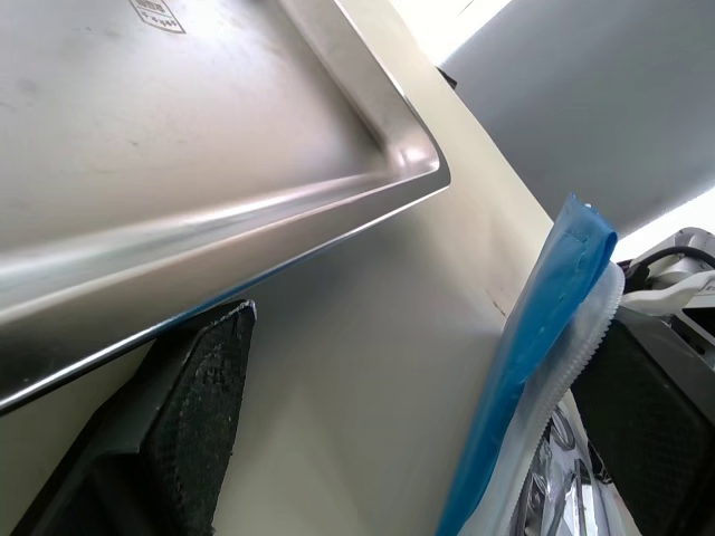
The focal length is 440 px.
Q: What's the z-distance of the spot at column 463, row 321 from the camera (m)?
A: Close to 0.193m.
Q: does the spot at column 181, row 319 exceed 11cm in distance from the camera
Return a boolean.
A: False
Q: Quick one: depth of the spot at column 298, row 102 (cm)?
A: Its depth is about 19.2cm.
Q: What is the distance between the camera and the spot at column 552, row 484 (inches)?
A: Roughly 6.5in from the viewpoint.
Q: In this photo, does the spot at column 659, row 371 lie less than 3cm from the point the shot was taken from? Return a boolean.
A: False
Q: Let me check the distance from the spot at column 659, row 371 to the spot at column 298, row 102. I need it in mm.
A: Straight line: 170mm.
